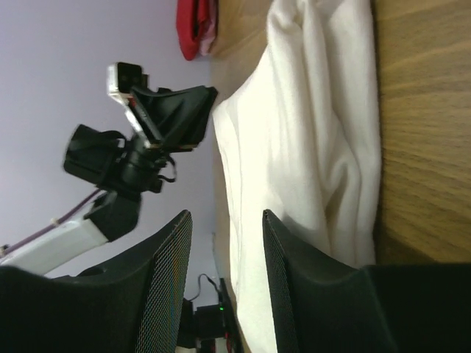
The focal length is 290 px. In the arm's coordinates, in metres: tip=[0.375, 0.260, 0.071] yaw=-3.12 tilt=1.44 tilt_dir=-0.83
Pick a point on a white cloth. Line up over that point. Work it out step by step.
White cloth: pixel (298, 129)
Where the gripper would land: (325, 212)
Error right in the picture ≈ 0.035 m, ignoring height (the point only appears left of the landing spot because of the viewpoint)
Error up in the picture ≈ 0.040 m
Picture right, in the arm's axes = (cos(yaw), sin(yaw)) = (cos(-3.12), sin(-3.12)) = (-1.000, -0.022)
Picture up, in the arm's axes = (-sin(yaw), cos(yaw)) = (0.022, -1.000)
Move = error right × picture right + error up × picture up = 0.035 × (-1.000, -0.022) + 0.040 × (0.022, -1.000) = (-0.034, -0.041) m
Goal = tip + move = (0.375, 0.260) + (-0.034, -0.041) = (0.341, 0.219) m
Length of the move = √((-0.034)² + (-0.041)²) = 0.053 m
Lined up to begin with (within 0.02 m)? 0.053 ≥ 0.02, so no
